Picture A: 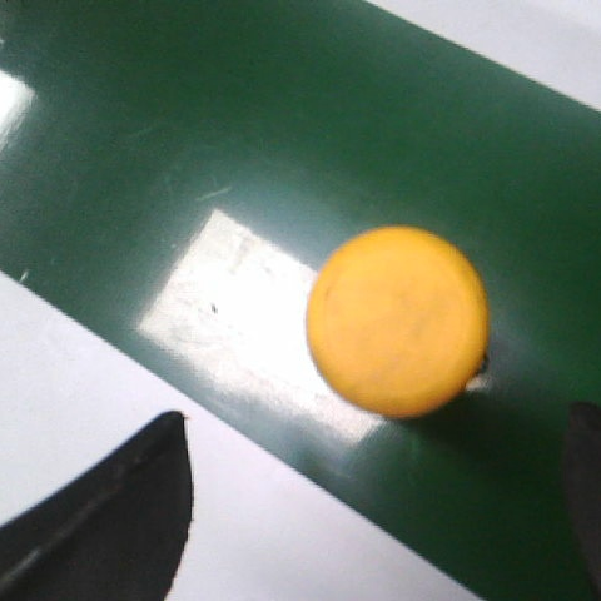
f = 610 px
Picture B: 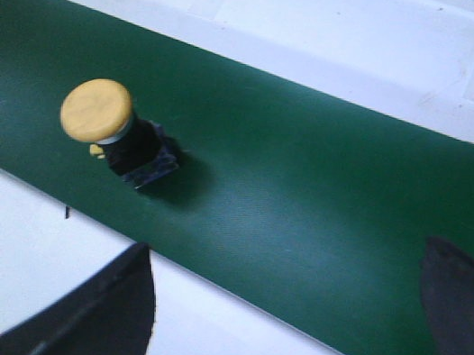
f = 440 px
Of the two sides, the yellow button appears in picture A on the right.
